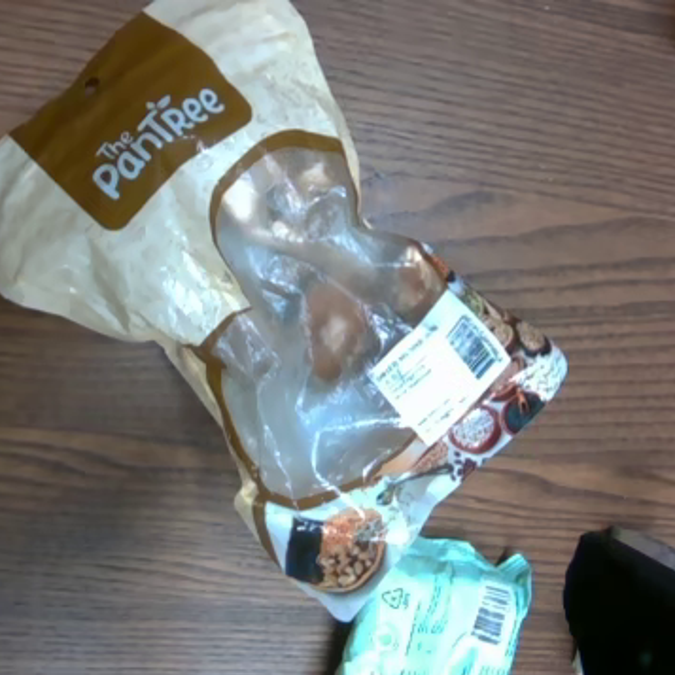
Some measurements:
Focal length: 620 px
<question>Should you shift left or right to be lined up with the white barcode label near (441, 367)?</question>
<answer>right</answer>
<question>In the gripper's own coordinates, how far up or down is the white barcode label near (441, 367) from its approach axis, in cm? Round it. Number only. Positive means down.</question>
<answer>4</answer>
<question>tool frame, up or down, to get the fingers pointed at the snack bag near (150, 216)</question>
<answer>up</answer>
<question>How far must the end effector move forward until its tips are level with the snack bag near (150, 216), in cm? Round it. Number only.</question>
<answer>13</answer>
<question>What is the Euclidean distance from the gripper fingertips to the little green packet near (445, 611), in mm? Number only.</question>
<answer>196</answer>
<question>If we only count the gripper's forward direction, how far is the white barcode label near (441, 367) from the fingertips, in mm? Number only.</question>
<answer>134</answer>
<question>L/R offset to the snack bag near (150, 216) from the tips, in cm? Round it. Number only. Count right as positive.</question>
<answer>-4</answer>
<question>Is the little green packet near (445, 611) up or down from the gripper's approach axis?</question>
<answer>down</answer>
